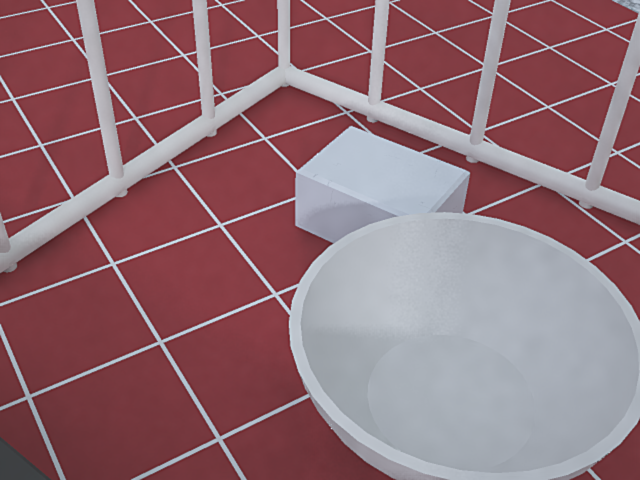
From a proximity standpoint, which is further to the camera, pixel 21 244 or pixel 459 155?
pixel 459 155

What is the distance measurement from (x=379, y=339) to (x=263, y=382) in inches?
1.44

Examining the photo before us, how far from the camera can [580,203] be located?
29.4 cm

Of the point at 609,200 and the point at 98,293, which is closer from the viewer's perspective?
the point at 98,293

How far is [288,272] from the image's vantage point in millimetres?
263

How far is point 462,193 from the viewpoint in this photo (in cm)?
26.8

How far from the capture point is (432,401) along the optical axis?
22.0 cm

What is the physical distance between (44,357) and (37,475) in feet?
0.277

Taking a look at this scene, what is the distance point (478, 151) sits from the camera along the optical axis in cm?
30.7

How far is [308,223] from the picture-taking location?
0.902 feet

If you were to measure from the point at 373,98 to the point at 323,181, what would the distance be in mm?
80

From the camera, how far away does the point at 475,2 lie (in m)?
0.425

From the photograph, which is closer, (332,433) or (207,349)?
(332,433)

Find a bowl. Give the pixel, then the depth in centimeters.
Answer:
[466, 350], 23.4 centimeters

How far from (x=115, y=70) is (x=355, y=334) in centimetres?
19.9

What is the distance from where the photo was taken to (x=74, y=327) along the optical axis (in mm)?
243

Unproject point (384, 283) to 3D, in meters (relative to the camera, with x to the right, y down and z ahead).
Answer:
(0.019, 0.013, 0.236)

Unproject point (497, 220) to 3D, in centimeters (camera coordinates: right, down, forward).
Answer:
(5.3, -0.6, 23.3)
